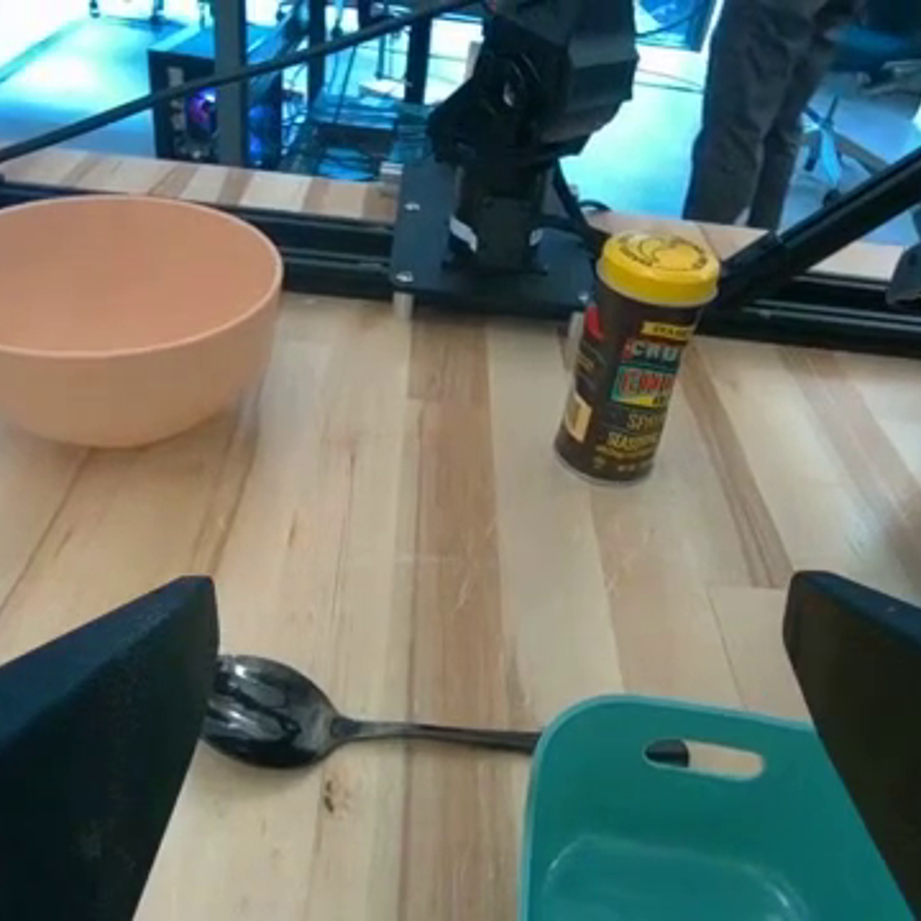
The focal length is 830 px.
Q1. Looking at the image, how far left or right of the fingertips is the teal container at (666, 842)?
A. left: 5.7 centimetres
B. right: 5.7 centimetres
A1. B

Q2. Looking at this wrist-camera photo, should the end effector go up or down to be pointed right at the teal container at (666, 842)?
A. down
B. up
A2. A

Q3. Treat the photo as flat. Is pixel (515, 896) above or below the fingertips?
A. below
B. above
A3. A

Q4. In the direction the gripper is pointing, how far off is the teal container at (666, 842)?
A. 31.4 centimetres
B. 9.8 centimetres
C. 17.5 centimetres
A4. B

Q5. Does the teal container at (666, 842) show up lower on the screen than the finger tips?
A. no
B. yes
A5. B

